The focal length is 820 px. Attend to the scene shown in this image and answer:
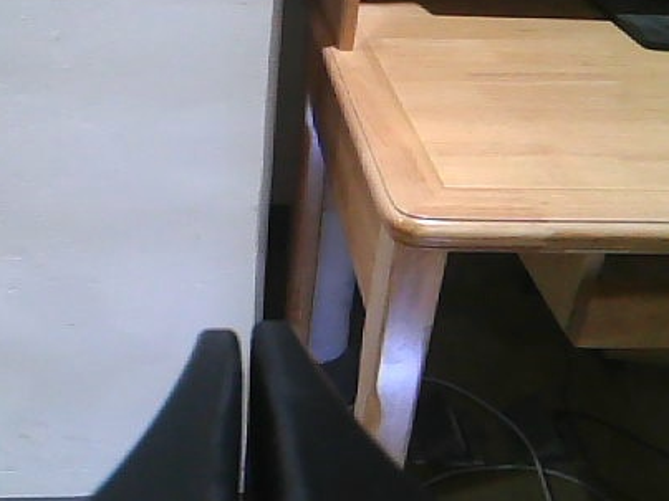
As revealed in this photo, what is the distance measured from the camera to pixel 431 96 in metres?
0.704

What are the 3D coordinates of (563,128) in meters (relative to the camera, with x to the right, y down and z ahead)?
(0.180, -0.098, 0.671)

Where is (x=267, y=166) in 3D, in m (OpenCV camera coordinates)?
(-0.067, -0.085, 0.829)

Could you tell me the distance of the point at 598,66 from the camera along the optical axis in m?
0.791

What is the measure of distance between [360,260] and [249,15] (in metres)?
0.252

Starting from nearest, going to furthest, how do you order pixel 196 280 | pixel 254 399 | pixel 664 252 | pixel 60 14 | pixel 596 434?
pixel 254 399, pixel 664 252, pixel 60 14, pixel 196 280, pixel 596 434

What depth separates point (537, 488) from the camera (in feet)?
4.384

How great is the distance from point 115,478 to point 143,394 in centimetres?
93.7

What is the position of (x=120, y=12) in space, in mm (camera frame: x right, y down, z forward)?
(-193, -216, 716)

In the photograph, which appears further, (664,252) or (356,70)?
(356,70)

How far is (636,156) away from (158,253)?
47.7 centimetres

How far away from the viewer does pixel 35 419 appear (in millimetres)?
980

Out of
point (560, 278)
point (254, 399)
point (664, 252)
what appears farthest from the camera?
point (560, 278)

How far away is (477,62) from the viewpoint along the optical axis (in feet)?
2.545

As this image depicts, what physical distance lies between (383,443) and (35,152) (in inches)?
16.81

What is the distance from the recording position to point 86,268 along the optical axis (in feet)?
2.854

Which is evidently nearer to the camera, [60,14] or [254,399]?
[254,399]

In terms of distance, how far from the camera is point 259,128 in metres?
0.801

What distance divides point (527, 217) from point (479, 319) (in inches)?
43.35

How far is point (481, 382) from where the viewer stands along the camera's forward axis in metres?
1.504

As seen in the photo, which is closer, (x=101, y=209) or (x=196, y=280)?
(x=101, y=209)

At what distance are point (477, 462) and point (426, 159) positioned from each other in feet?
2.836

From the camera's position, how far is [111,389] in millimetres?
970
